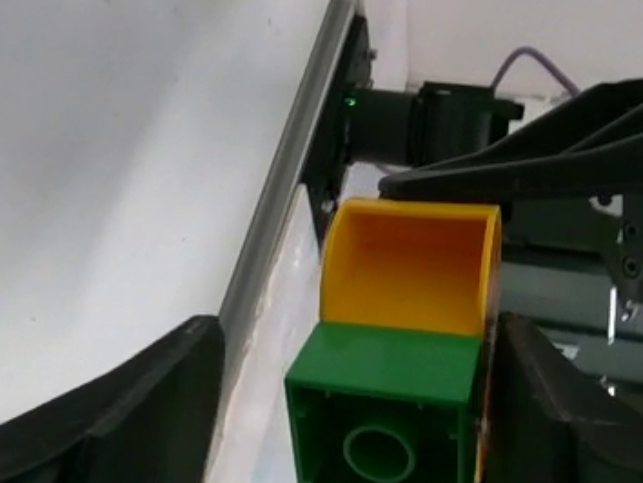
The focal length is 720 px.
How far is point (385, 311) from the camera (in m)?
0.135
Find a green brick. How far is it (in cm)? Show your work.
Position in the image: (382, 400)
Opposite edges: (289, 419), (475, 437)
Size in the image = √((475 - 289)² + (437 - 419)²) = 187 px
Physical size ≈ 3.2 cm
Depth = focal length × physical size / size in the image = 720 × 3.2 / 187 = 12.3 cm
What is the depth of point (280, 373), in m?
0.533
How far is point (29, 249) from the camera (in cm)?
23.3
